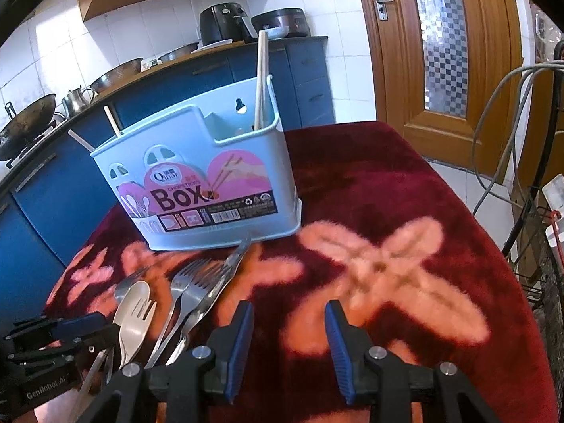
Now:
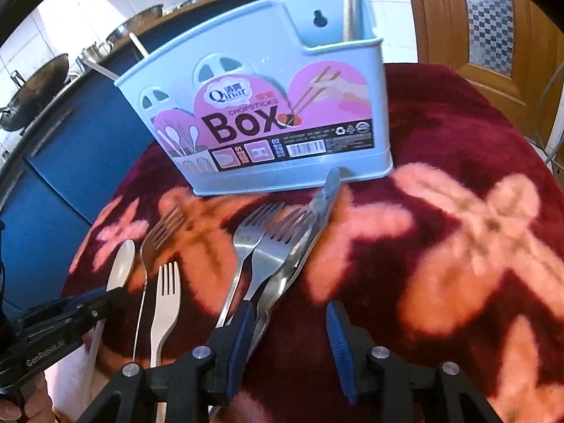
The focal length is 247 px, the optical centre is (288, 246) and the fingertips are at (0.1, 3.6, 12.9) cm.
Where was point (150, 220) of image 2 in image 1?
[114, 267]
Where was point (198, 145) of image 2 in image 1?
[149, 210]
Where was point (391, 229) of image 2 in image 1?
[284, 277]
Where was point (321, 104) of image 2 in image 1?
[231, 182]
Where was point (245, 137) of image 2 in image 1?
[181, 207]
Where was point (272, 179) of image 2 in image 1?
[204, 239]
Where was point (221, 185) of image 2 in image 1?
[168, 243]
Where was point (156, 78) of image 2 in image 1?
[119, 157]
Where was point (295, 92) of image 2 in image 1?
[212, 174]
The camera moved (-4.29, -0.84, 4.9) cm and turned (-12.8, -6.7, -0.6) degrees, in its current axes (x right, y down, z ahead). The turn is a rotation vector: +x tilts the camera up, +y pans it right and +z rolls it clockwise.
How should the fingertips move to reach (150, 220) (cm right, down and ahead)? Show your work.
Same point in image 1: (114, 267)
Lens distortion: too large to triangulate
Estimated depth ~ 22.7 cm
Right of the camera ~ -14.4 cm
Down from the camera ~ -2.8 cm
From the fingertips = (right, down, depth) - fingertips = (-14.4, -2.8, 22.7) - (0.1, 3.6, 12.9) = (-14.5, -6.4, 9.8) cm
Between the fingers? no
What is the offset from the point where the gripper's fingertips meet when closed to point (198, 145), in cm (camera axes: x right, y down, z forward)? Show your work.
Same point in image 1: (149, 210)
Lens distortion: too large to triangulate
Estimated depth ~ 16.3 cm
Right of the camera ~ -6.7 cm
Down from the camera ~ -7.5 cm
From the fingertips = (right, down, depth) - fingertips = (-6.7, -7.5, 16.3) - (0.1, 3.6, 12.9) = (-6.8, -11.1, 3.4) cm
Between the fingers? no
